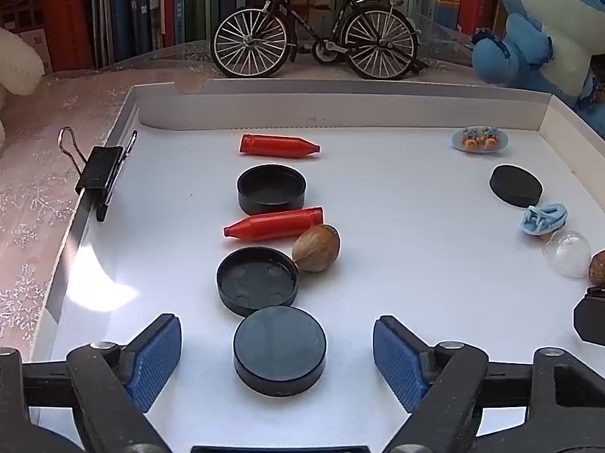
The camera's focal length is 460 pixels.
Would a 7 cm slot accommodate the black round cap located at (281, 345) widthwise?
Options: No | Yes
Yes
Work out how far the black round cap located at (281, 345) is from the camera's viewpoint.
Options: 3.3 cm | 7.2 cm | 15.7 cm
15.7 cm
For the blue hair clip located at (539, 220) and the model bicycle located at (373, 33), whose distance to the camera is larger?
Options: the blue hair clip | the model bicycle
the model bicycle
